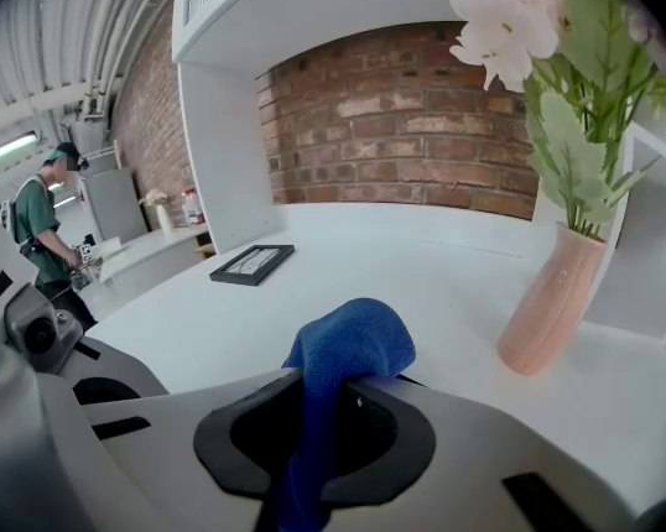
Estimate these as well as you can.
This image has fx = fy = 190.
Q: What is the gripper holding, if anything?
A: A blue cloth
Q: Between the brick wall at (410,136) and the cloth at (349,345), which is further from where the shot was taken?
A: the brick wall
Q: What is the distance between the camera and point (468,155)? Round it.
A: 0.35m
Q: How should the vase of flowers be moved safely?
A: Grip the vase gently, keeping it upright
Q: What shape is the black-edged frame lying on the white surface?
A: Rectangular
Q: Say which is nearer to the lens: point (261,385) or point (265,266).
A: point (261,385)
